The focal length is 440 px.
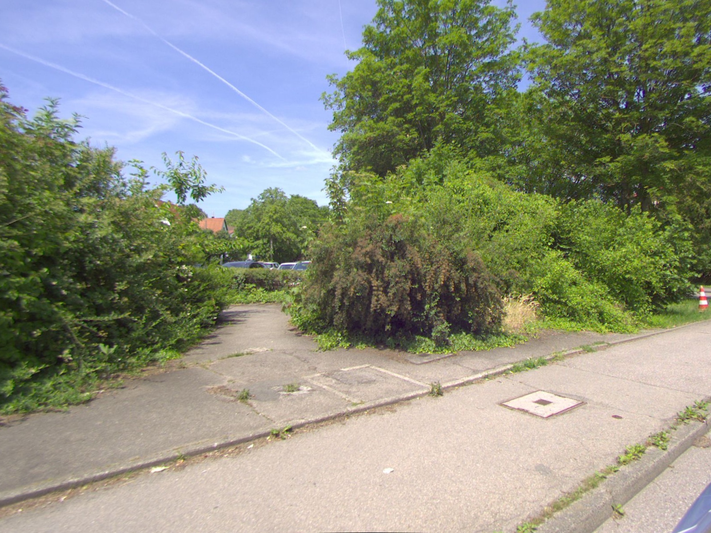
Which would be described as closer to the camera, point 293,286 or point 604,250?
point 293,286

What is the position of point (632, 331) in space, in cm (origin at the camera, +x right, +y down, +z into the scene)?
(536, 121, 832)

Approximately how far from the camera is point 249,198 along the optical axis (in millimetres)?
77570

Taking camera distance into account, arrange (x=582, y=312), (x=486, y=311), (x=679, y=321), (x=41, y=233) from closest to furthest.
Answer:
1. (x=41, y=233)
2. (x=486, y=311)
3. (x=582, y=312)
4. (x=679, y=321)

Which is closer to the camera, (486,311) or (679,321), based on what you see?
(486,311)

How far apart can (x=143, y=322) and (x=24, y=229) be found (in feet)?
6.51

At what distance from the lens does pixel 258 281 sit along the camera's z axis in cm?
1589

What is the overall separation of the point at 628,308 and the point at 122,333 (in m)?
10.1

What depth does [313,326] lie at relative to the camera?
747 cm

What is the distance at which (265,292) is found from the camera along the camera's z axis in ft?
50.7

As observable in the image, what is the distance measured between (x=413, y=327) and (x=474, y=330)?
1111mm

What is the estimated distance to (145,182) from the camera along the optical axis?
28.7 feet

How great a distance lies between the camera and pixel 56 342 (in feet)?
16.8

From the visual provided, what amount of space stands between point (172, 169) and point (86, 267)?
17.5 ft

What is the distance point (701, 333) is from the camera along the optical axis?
837cm

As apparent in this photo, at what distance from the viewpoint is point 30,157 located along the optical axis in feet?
18.5

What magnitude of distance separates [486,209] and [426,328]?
521 cm

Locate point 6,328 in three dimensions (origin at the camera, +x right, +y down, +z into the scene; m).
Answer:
(-3.51, 0.60, 4.60)

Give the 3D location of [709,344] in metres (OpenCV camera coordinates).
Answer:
(5.92, 1.25, 7.15)

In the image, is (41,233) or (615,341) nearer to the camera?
(41,233)

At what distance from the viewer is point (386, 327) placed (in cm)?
669

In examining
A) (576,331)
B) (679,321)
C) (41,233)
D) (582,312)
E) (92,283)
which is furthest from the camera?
(679,321)

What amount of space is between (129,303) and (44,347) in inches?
59.5
